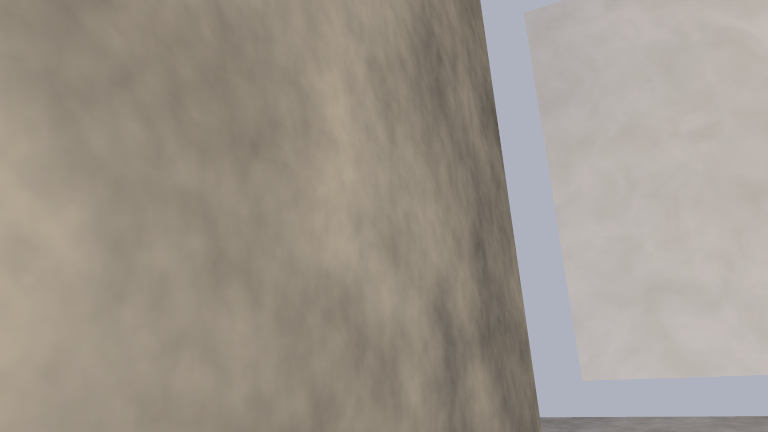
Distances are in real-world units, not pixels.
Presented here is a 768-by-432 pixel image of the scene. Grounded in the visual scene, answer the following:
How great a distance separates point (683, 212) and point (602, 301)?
85.0cm

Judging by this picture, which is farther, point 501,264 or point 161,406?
point 501,264

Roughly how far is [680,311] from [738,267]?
1.549 ft

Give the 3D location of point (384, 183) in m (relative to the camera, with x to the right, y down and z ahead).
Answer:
(0.001, -0.062, 0.989)

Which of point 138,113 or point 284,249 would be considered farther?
point 284,249

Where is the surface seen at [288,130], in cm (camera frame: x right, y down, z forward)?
(-13.2, -11.8, 72.2)

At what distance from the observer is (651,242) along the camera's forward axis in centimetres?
378.9

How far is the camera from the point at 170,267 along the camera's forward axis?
499 mm

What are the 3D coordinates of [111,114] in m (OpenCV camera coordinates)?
(-0.244, -0.091, 0.468)

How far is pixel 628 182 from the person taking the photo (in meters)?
3.903

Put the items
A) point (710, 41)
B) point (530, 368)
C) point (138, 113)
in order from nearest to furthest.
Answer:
point (138, 113) → point (530, 368) → point (710, 41)

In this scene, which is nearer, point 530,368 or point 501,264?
point 501,264

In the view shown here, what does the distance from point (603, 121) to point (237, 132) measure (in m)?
3.938

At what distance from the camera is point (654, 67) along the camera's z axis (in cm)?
392.0

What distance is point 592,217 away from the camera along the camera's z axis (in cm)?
398.2

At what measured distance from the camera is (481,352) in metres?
1.381

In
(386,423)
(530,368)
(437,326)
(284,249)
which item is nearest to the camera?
(284,249)

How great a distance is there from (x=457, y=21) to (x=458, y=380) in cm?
118.5

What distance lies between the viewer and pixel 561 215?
4.082m

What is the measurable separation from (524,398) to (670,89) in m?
3.090

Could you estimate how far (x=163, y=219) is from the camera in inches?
19.72

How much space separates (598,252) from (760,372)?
49.00 inches

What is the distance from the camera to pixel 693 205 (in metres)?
3.702
